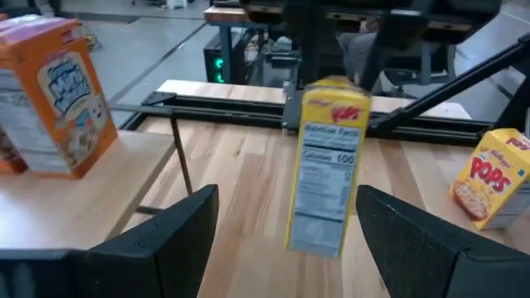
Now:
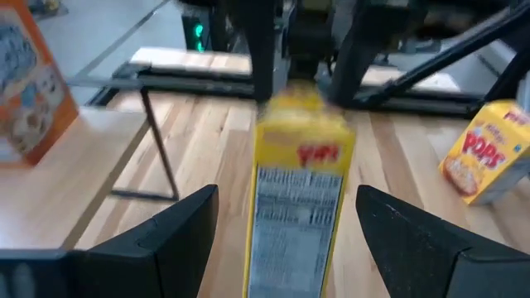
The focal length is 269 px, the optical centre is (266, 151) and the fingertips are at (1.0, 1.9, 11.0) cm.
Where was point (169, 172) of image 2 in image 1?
[189, 191]
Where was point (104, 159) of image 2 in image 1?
[138, 173]
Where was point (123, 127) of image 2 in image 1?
[154, 147]
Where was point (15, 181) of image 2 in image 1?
[65, 190]
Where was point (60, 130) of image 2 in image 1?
[102, 148]
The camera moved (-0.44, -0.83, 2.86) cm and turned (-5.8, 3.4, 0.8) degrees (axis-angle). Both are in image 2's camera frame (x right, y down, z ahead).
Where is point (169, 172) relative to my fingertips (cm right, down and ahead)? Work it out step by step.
Same point in image 1: (189, 191)
Lens distortion: small
Without the rotation = (189, 191) rotated by (5.8, -3.4, -0.8) degrees = (173, 165)
Disparity in y = 165 - 172 = -7 px, too small to triangulate
Depth by eye: about 32.0 cm
Right of the camera = (x - centre x) * depth / focal length = (169 - 266) * 32.0 / 269 = -11.5 cm
Down from the camera = (y - centre y) * depth / focal length = (172 - 151) * 32.0 / 269 = 2.5 cm
From the fingertips = (right, down, depth) - fingertips = (-11.5, 2.5, 32.0) - (1.0, 1.9, 11.0) = (-12.5, 0.6, 21.0) cm
Between the fingers? no
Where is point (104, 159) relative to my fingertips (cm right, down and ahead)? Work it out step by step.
Same point in image 1: (138, 173)
Lens distortion: small
Without the rotation = (138, 173) rotated by (5.8, -3.4, -0.8) degrees = (118, 148)
Disparity in x = 118 - 104 = 14 px
Pixels from centre = 118 - 266 = -148 px
Depth = (focal length * move right - pixels from centre * move ahead) / disparity = (269 * (-0.44) - (-148) * 2.86) / 14 = (-118.36 - (-423.28)) / 14 = 304.92 / 14 = 21.8 cm
Right of the camera: about -13.3 cm
Down from the camera: about 0.7 cm
From the fingertips = (right, down, depth) - fingertips = (-13.3, 0.7, 21.8) - (1.0, 1.9, 11.0) = (-14.3, -1.2, 10.8) cm
Between the fingers? no
